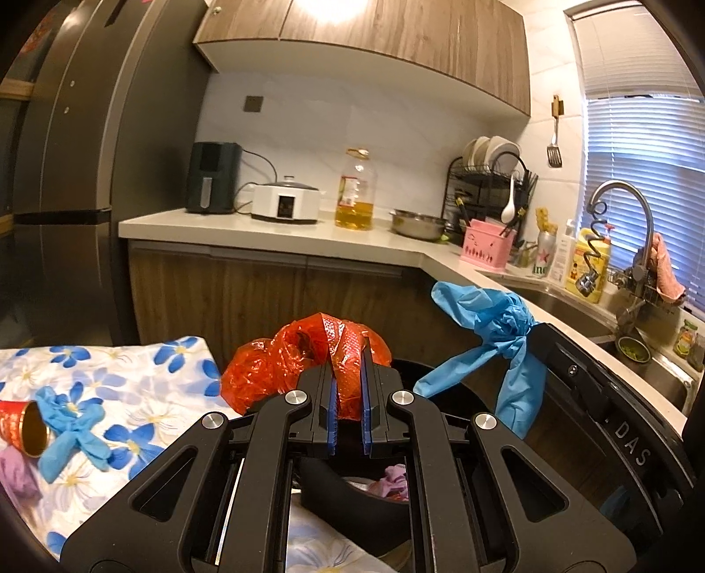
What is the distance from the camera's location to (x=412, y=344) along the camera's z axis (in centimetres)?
83.2

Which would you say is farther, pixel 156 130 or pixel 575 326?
pixel 156 130

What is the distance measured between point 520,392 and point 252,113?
1.386 m

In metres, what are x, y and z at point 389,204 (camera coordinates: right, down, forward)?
(0.199, -0.379, 1.289)

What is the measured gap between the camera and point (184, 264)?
699 mm

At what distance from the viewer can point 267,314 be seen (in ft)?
2.587

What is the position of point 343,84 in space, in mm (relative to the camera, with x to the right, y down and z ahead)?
(-28, -961, 1065)

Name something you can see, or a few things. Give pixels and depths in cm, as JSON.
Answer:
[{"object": "glove", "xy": [493, 326], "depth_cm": 13.4}, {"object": "cooker", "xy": [287, 201], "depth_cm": 91.0}, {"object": "white L-shaped counter", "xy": [273, 233], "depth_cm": 70.4}, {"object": "air fryer", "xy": [211, 176], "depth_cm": 89.4}, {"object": "crumpled red plastic bag", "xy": [290, 366], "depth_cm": 13.3}, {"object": "oil bottle", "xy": [357, 189], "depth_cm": 103.1}]

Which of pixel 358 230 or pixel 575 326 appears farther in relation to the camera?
pixel 358 230

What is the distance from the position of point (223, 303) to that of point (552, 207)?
1.269 m

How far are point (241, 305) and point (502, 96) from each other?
53.40 inches

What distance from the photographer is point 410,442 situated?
64 millimetres

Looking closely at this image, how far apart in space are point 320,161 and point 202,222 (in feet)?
2.159

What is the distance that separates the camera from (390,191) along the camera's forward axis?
127.2 centimetres

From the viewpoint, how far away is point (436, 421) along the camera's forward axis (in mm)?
68

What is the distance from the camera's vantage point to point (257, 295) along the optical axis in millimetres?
765

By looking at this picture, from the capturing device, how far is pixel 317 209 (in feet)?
3.340

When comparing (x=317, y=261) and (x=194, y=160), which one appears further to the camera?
(x=194, y=160)
